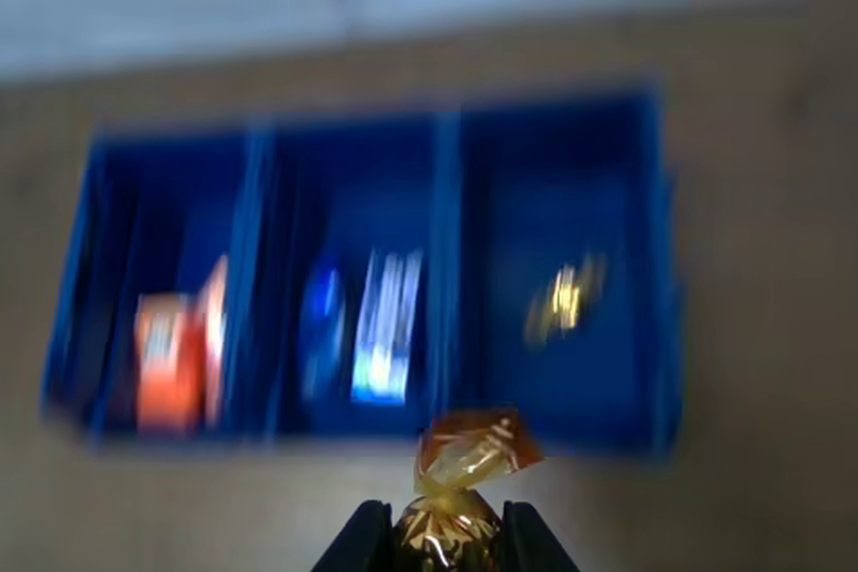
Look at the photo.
Of the gold candy at pixel (562, 303) and the gold-wrapped candy at pixel (455, 509), is the gold candy at pixel (562, 303) the one that isn't nearer the camera?
Options: yes | no
-> yes
If you cut the photo in half but wanted to keep the gold candy at pixel (562, 303), which half would you keep, left or right?
Options: right | left
-> right
If an object sitting exactly at the photo's centre swapped places with the blue three-compartment tray at pixel (659, 267), which way would that object move, right or left?
Options: right | left
-> right
Would the gold-wrapped candy at pixel (455, 509) have a smaller row number than the gold candy at pixel (562, 303) in an image array where row 0 is the top?
Options: no | yes
-> no
